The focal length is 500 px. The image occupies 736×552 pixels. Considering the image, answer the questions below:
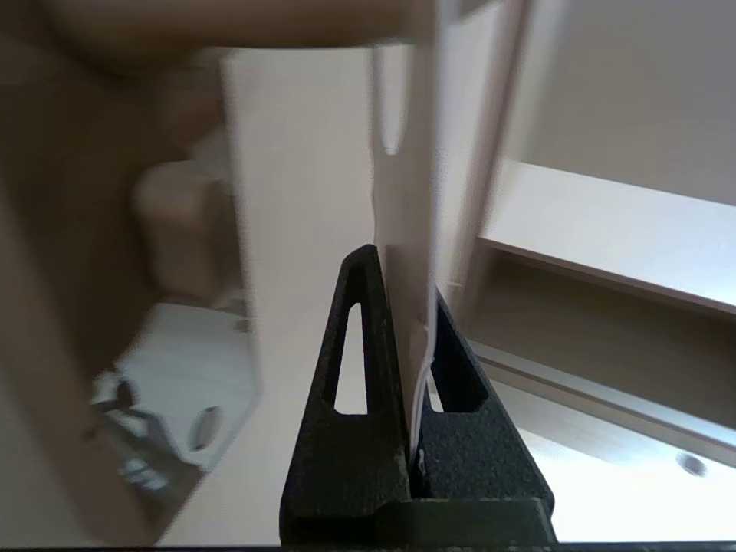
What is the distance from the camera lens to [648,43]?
1.240 meters

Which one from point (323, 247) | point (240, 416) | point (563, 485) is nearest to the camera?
point (240, 416)

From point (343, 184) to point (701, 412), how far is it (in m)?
1.320

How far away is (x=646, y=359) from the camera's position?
1409 millimetres

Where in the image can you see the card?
[404, 222]

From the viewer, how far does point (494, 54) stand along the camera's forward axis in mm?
880

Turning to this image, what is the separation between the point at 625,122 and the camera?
1355 mm

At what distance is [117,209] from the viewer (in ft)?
0.495

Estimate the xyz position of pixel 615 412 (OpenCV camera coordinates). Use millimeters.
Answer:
(615, 343, 1271)

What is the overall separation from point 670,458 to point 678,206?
2.089ft

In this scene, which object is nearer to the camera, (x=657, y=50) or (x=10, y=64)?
(x=10, y=64)

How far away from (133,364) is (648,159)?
150.6 centimetres

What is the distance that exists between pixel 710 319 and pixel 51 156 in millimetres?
1789

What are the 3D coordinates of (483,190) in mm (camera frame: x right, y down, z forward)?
(244, -182, 1084)

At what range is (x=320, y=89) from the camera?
0.285 m

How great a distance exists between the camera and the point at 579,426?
1.266m

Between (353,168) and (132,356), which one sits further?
(353,168)

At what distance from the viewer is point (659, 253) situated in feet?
3.864
